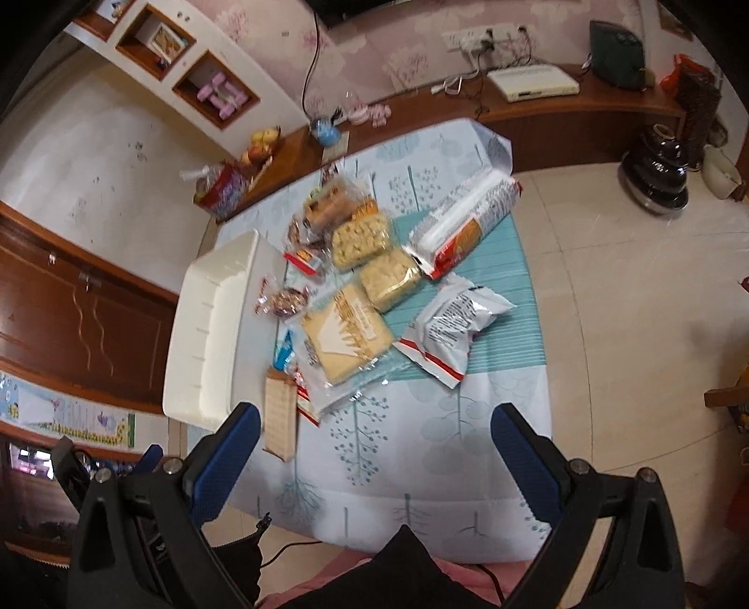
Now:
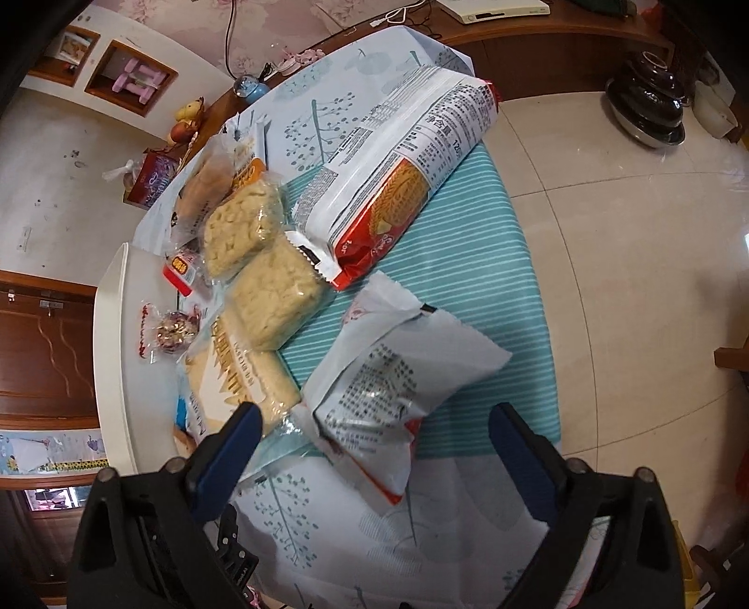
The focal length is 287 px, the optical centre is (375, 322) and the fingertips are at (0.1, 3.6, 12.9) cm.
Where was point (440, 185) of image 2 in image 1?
[487, 233]
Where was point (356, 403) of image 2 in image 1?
[445, 321]
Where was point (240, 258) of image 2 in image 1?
[362, 257]
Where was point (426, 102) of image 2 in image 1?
[485, 189]
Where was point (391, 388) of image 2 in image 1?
[464, 314]
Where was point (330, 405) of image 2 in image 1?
[433, 322]
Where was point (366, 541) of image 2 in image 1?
[423, 444]
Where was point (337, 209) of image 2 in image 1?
[438, 237]
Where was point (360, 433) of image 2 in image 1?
[447, 337]
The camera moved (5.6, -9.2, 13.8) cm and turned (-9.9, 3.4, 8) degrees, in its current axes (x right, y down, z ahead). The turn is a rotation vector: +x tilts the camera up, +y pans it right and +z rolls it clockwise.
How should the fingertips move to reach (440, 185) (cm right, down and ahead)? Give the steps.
In image 1: (487, 233)
Lens distortion: too large to triangulate
Depth ~ 16.3 cm
Right of the camera ~ 4.1 cm
Down from the camera ~ -8.6 cm
Offset = (right, down, depth) - fingertips = (4.1, -8.6, 16.3) - (0.1, 3.6, 12.9) = (4.0, -12.2, 3.4) cm
Would the fingertips close on that exact spot? no
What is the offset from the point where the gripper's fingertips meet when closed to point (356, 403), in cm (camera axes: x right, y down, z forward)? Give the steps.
In image 1: (445, 321)
Lens distortion: small
Without the rotation = (445, 321) rotated by (9.9, -3.4, -8) degrees = (424, 263)
Shift in y = 263 - 403 = -140 px
Pixels from centre = 263 - 322 = -59 px
Depth = (focal length * move down - pixels from centre * move ahead) / shift = (287 * (-9.2) - (-59) * 13.8) / (-140) = (-2640.4 - (-814.2)) / (-140) = -1826.2 / (-140) = 13.0 cm
Right of the camera = (x - centre x) * depth / focal length = (356 - 375) * 13.0 / 287 = -0.9 cm
Down from the camera = (y - centre y) * depth / focal length = (403 - 322) * 13.0 / 287 = 3.7 cm
Offset = (right, down, depth) - fingertips = (-0.9, 3.7, 13.0) - (0.1, 3.6, 12.9) = (-1.0, 0.1, 0.1) cm
Would the fingertips close on that exact spot? yes
